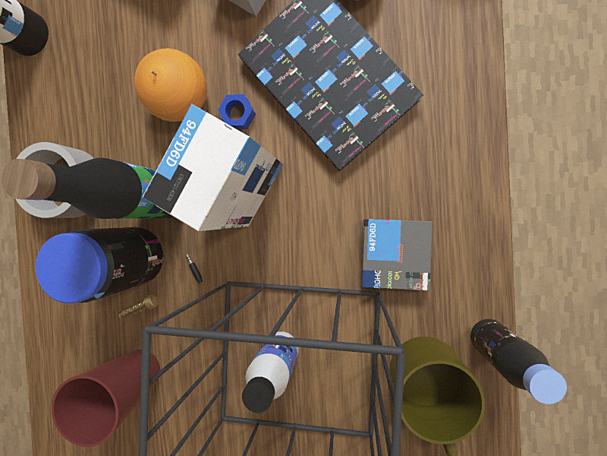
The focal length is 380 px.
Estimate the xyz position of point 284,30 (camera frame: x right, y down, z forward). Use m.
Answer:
(-0.024, -0.241, 0.463)

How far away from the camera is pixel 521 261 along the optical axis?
115.2cm

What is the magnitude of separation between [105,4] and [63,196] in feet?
1.144

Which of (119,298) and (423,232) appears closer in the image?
(423,232)

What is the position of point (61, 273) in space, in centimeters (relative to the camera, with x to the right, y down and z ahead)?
(-24.6, 4.7, 38.6)

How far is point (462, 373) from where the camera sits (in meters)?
0.459

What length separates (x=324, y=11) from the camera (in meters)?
0.457

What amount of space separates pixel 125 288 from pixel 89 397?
0.143 metres

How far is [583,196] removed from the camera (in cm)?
112.6

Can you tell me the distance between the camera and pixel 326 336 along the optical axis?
491 millimetres

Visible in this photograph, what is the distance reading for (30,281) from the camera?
21.18 inches

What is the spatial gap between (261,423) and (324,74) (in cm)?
45.0

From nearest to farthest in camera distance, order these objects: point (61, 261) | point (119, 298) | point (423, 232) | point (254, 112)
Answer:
point (61, 261)
point (423, 232)
point (254, 112)
point (119, 298)

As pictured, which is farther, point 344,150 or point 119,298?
point 119,298

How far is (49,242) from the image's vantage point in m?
0.387

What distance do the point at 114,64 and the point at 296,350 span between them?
1.476ft

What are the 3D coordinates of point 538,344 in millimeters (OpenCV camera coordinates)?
(713, 354, 1153)

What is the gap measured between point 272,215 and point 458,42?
312 millimetres

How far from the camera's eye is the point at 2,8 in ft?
1.490

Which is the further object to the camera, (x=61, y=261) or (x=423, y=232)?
(x=423, y=232)

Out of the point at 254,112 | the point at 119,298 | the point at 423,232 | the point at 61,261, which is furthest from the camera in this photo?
the point at 119,298

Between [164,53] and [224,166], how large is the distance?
0.667ft

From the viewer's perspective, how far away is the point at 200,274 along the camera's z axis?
1.668 ft
